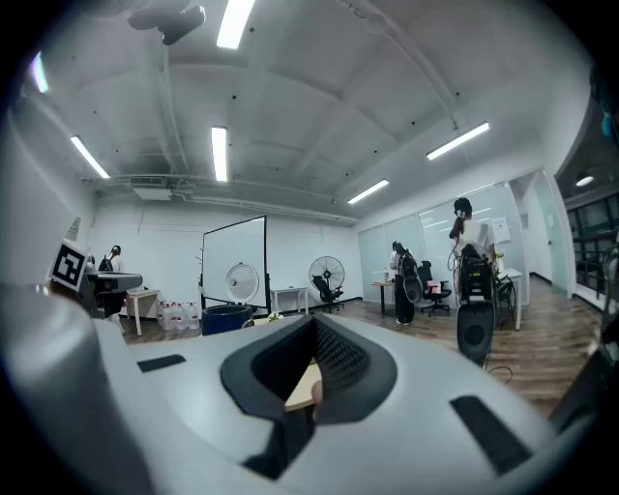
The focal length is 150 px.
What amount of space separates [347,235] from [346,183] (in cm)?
178.0

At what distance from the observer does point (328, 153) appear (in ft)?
10.241

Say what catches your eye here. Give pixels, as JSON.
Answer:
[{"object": "cooker", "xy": [226, 317]}]

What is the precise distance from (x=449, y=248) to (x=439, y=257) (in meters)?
0.296

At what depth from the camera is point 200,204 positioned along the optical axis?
10.137 feet

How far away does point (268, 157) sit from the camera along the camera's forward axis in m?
3.069

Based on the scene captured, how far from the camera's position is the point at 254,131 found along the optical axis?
231.7cm

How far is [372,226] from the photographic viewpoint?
4.532 m

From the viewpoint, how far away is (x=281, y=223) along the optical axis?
4.034 m

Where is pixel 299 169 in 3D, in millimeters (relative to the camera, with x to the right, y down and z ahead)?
(-419, -1906, 3503)

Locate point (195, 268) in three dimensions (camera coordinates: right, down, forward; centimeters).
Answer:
(-274.3, 56.3, 277.2)

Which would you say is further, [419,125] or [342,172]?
[342,172]

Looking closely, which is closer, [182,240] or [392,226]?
[182,240]

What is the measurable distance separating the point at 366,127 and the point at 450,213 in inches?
102.15

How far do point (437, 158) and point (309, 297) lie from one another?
4974 mm

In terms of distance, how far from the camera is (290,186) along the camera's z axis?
428.2 centimetres

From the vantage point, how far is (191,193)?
8.532 feet

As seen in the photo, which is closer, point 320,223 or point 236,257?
point 236,257
